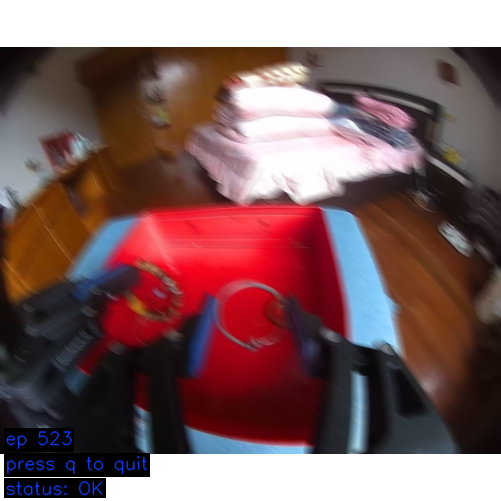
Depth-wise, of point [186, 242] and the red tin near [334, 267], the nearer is the red tin near [334, 267].
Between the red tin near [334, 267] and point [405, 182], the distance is one thousand seven hundred ninety-three millimetres.
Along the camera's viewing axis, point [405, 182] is one thousand two hundred seventeen millimetres out.
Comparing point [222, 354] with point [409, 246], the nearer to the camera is point [222, 354].
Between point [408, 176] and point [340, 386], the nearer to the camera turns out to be point [340, 386].
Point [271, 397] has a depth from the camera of one hundred thirty-seven millimetres.
